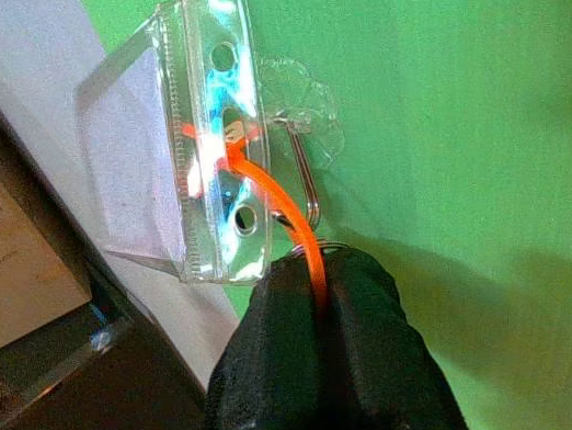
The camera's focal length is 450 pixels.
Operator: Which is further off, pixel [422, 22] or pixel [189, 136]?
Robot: Pixel [189, 136] is further away.
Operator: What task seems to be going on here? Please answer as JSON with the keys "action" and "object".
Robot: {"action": "hanging on or removing from a hook", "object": "clear plastic sleeve"}
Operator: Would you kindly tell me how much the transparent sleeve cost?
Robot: I'm sorry, but the photo doesn't show what the sleeve cost.
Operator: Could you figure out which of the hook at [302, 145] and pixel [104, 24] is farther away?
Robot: Probably pixel [104, 24].
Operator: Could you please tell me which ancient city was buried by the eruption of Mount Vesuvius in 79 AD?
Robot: Pompeii was buried by that eruption, along with nearby towns such as Herculaneum.
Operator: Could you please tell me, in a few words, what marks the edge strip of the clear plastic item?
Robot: Round punched holes
